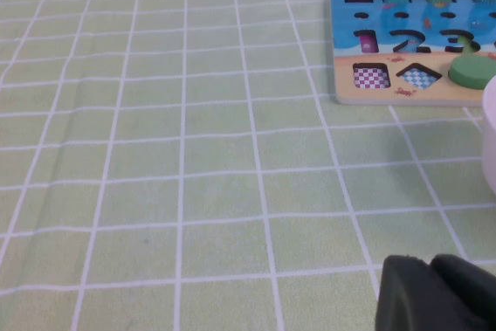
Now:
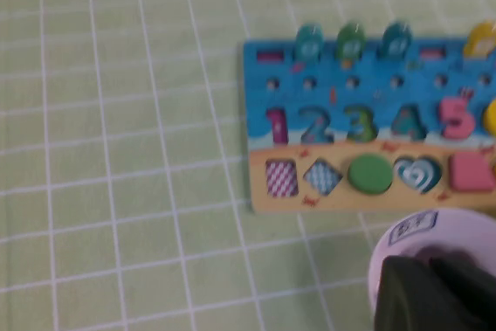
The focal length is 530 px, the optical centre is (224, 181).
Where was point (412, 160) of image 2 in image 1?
out of view
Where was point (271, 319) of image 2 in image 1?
[356, 184]
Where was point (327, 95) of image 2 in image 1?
[420, 24]
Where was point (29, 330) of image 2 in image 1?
[77, 177]
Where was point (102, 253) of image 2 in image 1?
[167, 125]
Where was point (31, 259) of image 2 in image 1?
[92, 126]
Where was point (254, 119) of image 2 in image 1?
[341, 37]
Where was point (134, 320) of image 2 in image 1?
[193, 177]
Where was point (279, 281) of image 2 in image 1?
[366, 155]
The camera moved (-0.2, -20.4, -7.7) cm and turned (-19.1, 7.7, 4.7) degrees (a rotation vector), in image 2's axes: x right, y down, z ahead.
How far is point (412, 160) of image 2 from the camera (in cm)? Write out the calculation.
In image 1: out of view, so can't triangulate
Depth ≈ 43.4 cm
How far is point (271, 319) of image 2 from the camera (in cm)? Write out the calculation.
In image 1: (356, 184)
Lens distortion: small
With the camera's turn undone = (356, 184) rotated by (19.1, -7.7, -4.7) degrees = (280, -6)
Shift in y = -6 − 319 = -325 px
Pixels from centre = -6 − 181 = -187 px
Depth = (focal length × move down − pixels from centre × move ahead) ÷ shift = (530 × (-20.4) − (-187) × (-7.7)) ÷ (-325) = (-10812 − 1439.9) ÷ (-325) = -12251.9 ÷ (-325) = 37.7 cm
